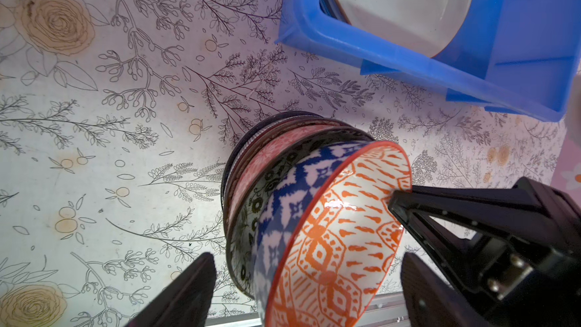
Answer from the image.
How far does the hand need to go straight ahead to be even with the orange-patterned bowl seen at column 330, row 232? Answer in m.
Approx. 0.062 m.
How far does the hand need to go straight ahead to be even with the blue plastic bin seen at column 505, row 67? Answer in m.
Approx. 0.273 m.
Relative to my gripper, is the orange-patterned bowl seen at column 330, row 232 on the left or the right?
Right.
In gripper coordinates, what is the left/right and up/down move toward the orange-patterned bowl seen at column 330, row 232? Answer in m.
Right by 0.018 m, down by 0.051 m.
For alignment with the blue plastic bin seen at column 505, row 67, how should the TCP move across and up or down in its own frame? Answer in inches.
Right by 11.6 in, up by 1.1 in.
